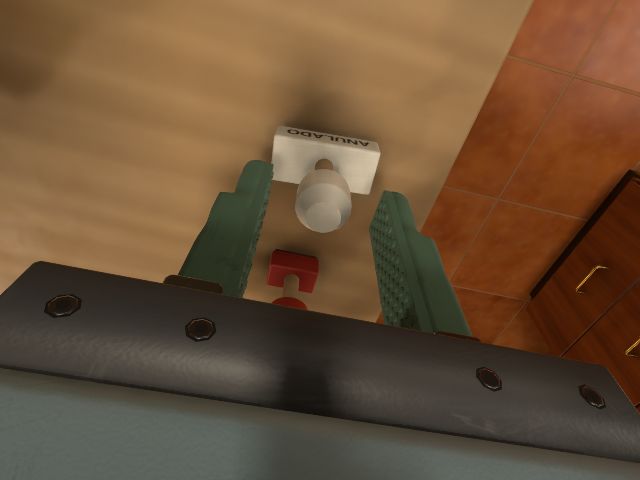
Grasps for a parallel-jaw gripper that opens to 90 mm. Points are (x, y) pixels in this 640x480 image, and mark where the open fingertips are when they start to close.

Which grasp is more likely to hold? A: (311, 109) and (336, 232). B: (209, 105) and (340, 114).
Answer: A

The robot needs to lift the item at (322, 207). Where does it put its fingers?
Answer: [[275, 174], [372, 179]]

